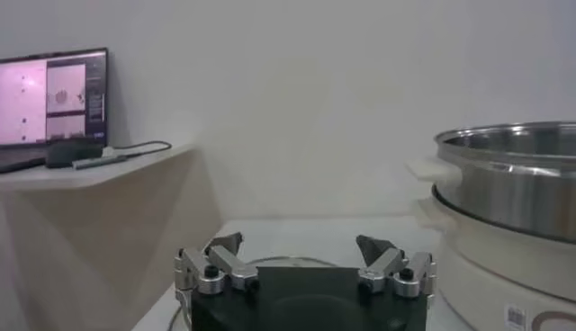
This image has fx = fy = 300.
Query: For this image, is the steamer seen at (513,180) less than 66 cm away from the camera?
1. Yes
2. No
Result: 1
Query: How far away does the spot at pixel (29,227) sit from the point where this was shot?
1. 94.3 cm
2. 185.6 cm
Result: 1
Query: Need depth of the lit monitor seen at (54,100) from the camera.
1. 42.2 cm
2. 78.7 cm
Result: 2
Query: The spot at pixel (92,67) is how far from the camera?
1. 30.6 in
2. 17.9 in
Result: 1
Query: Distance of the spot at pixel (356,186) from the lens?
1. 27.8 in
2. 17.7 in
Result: 1
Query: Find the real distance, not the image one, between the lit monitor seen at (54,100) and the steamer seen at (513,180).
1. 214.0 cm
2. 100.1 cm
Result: 2
